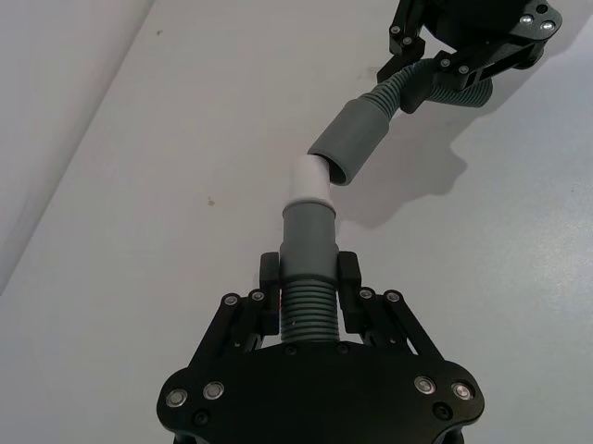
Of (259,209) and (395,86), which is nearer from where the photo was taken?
(395,86)

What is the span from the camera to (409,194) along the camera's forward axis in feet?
0.857

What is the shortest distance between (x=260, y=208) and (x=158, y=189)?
0.087 meters

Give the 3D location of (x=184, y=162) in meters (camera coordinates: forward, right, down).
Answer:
(0.304, -0.093, -0.051)

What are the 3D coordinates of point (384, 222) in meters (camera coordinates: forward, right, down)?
(0.249, 0.060, -0.001)

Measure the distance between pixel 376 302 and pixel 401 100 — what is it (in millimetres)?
110

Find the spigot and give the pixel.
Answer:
[308, 180]

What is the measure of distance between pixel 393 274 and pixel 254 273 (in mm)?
87

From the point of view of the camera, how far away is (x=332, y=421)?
0.283 ft

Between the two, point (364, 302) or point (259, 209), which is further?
point (259, 209)

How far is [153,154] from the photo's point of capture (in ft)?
1.032

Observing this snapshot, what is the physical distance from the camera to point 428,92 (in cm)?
19.1

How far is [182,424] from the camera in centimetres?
8.5

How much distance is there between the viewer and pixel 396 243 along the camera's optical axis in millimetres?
238

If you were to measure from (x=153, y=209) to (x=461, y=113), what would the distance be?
262mm

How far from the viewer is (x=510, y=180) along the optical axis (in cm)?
26.1

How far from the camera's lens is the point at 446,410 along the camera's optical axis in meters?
0.090

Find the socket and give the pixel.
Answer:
[351, 139]

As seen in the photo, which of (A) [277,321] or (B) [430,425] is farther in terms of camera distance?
(A) [277,321]
